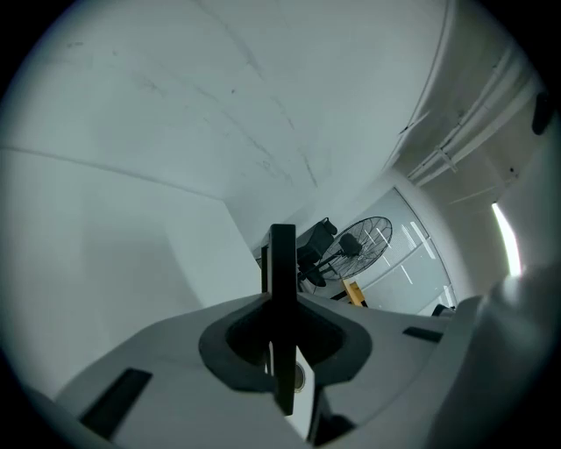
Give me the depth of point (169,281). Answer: approximately 151 millimetres
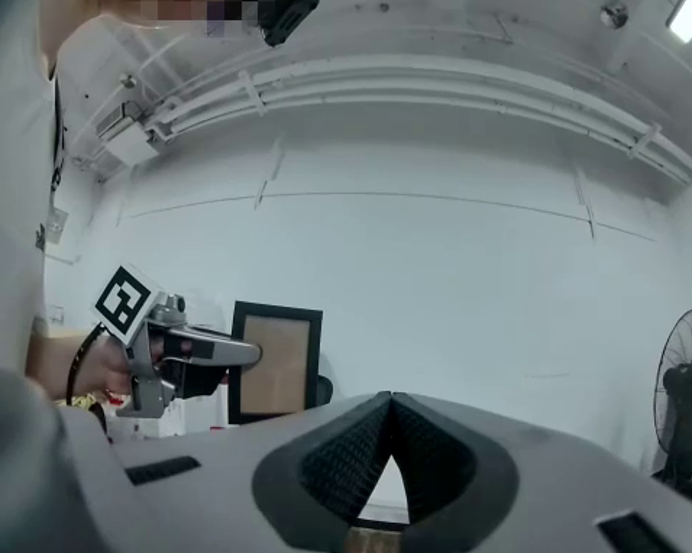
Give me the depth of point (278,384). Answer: approximately 255 millimetres
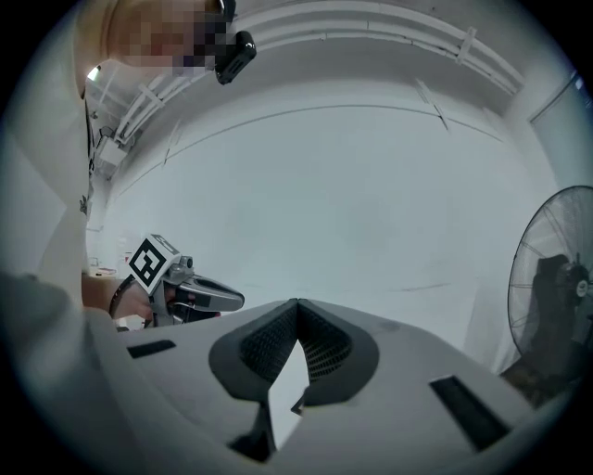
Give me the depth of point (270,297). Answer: approximately 638 millimetres
